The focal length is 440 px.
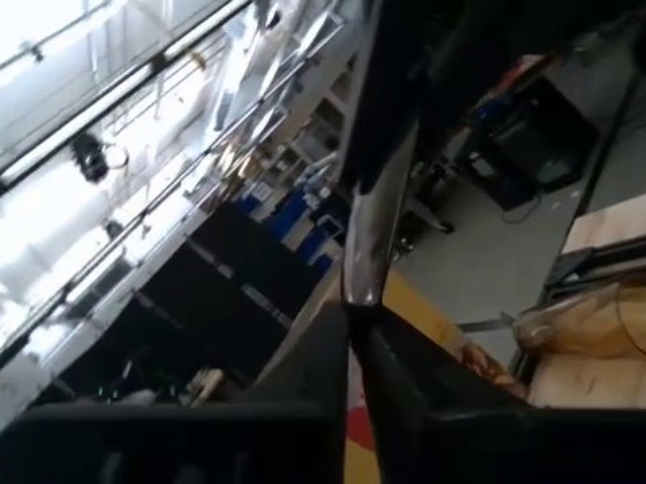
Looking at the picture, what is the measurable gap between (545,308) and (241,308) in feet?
14.065

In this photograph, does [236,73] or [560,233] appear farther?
[236,73]

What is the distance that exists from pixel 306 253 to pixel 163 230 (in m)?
1.631

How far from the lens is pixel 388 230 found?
9.5cm

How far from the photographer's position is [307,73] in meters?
5.240

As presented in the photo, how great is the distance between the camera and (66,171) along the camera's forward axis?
12.501ft

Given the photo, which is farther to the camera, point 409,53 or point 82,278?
point 82,278

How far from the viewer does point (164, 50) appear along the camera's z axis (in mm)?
2738

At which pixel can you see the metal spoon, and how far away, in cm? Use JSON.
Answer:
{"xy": [365, 202], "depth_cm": 9.5}

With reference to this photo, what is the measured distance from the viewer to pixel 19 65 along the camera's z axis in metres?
2.807

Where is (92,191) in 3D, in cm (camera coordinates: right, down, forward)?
(-227.7, -49.7, 426.4)

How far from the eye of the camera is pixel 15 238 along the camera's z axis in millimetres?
3714

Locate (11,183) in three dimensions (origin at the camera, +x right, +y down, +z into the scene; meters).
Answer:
(-2.136, -0.401, 2.947)

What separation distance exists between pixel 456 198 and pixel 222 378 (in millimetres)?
2477

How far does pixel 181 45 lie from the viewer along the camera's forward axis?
2.817m

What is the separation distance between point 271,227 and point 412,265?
2028 mm

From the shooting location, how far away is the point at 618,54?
10.594 feet

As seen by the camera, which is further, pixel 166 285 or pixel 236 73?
pixel 236 73
